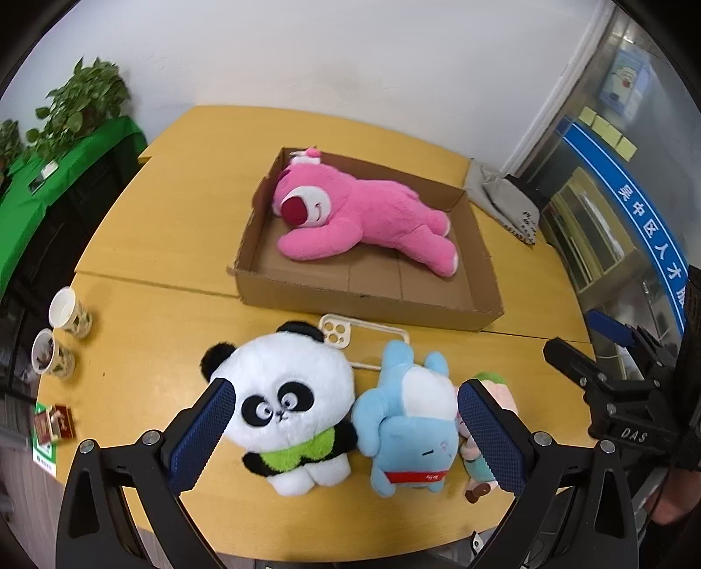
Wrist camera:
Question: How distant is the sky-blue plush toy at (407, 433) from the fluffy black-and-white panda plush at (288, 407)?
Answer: Roughly 14.4 cm.

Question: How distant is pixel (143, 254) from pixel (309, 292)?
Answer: Roughly 34.3 cm.

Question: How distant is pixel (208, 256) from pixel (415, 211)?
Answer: Roughly 37.4 cm.

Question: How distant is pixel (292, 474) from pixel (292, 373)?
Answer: Roughly 12.5 cm.

